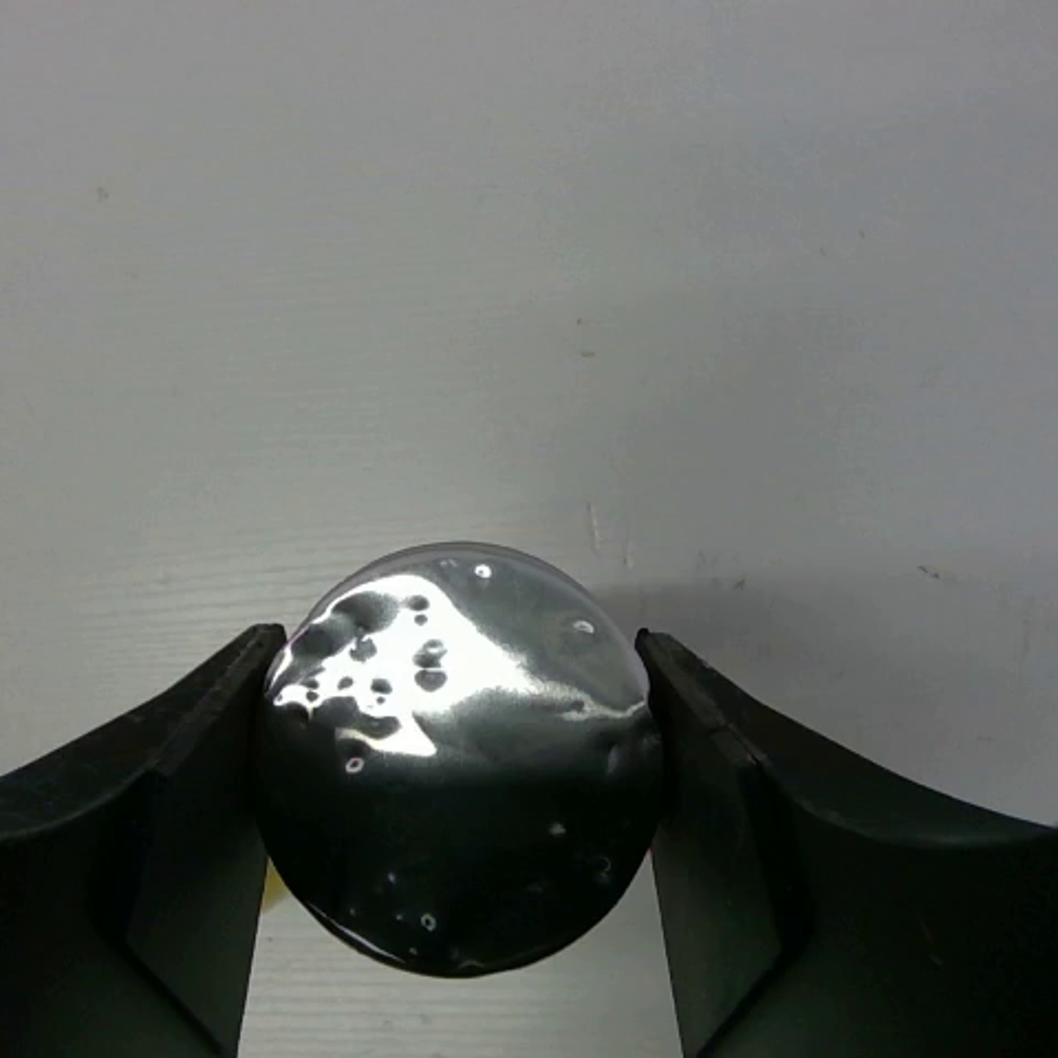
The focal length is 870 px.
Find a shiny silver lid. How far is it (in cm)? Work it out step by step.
Location: (457, 761)
Opposite edges: (459, 543), (459, 977)
Apparent span = 977 - 543 = 434 px
Physical span ≈ 5.6 cm
Distance = focal length · physical span / apparent span = 870 · 5.6 / 434 = 11.2 cm
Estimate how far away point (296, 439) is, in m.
0.28
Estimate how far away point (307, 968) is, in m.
0.26
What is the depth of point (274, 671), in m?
0.12
